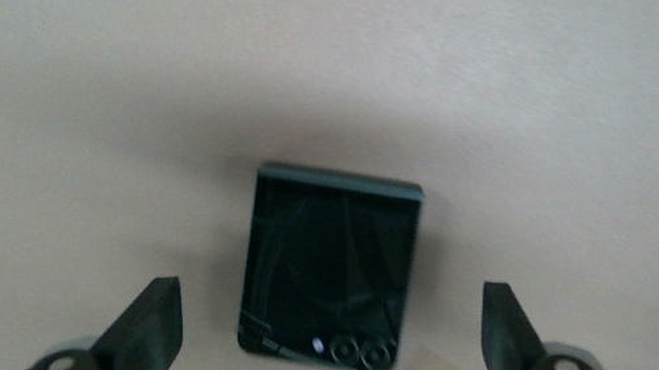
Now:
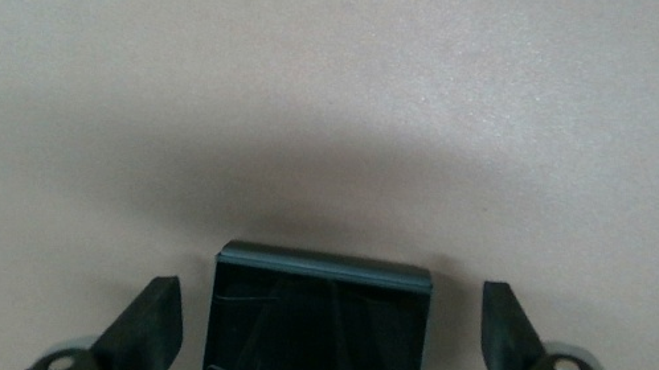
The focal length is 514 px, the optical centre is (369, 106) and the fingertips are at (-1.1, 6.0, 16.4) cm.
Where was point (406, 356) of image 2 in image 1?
[401, 250]
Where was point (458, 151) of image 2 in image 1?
[446, 93]
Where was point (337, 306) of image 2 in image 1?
[348, 215]
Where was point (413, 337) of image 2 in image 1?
[407, 235]
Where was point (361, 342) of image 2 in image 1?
[368, 238]
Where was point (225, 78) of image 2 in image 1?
[261, 33]
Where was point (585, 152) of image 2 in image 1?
[545, 94]
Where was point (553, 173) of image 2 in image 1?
[520, 111]
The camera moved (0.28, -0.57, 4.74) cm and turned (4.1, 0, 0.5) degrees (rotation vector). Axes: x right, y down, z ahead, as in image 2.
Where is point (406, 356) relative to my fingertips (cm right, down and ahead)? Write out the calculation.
Match in image 1: (401, 250)
Lens distortion: small
With the camera's turn undone = (401, 250) rotated by (-4.1, 0, -0.5) degrees = (403, 290)
Disparity in y = 290 − 356 = -66 px
Pixels from centre = 290 − 106 = 184 px
Depth = (focal length × move down − pixels from centre × move ahead) / disparity = (514 × (-0.57) − 184 × 4.74) / (-66) = (-292.98 − 872.16) / (-66) = -1165.14 / (-66) = 17.7 cm
Right of the camera = (x − centre x) × depth / focal length = (406 − 369) × 17.7 / 514 = 1.3 cm
Down from the camera = (y − centre y) × depth / focal length = (356 − 106) × 17.7 / 514 = 8.6 cm
Offset = (right, down, depth) − fingertips = (1.3, 8.6, 17.7) − (-1.1, 6.0, 16.4) = (2.4, 2.6, 1.3) cm
Would closing now pinch that exact spot? no
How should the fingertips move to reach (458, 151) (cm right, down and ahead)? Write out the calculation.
Match in image 1: (446, 93)
Lens distortion: small
With the camera's turn undone = (446, 93) rotated by (-4.1, 0, -0.5) degrees = (446, 129)
Disparity in y = 129 − 151 = -22 px
Pixels from centre = 129 − 106 = 23 px
Depth = (focal length × move down − pixels from centre × move ahead) / disparity = (514 × (-0.57) − 23 × 4.74) / (-22) = (-292.98 − 109.02) / (-22) = -402 / (-22) = 18.3 cm
Right of the camera = (x − centre x) × depth / focal length = (458 − 369) × 18.3 / 514 = 3.2 cm
Down from the camera = (y − centre y) × depth / focal length = (151 − 106) × 18.3 / 514 = 1.6 cm
Offset = (right, down, depth) − fingertips = (3.2, 1.6, 18.3) − (-1.1, 6.0, 16.4) = (4.3, -4.4, 1.9) cm
Would closing now pinch that exact spot? no
